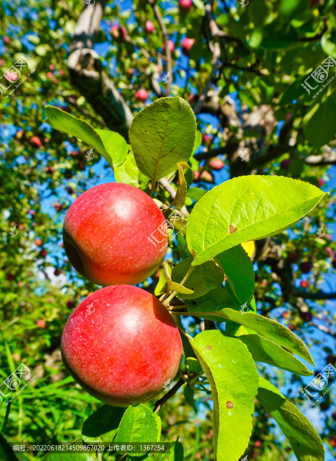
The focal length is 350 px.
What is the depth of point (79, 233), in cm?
24.7
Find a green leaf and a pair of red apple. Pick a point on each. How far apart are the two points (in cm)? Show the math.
Green leaf: pixel (247, 212), depth: about 21.5 cm
Pair of red apple: pixel (119, 312), depth: about 22.8 cm
Offset in the image plane: about 10.3 cm
Depth offset = 22.8 - 21.5 = 1.3 cm
Distance = sqrt(offset in the image plane^2 + depth offset^2) = sqrt(10.3^2 + 1.3^2) = 10.4 cm
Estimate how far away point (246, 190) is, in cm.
21.9
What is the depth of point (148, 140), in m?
0.251
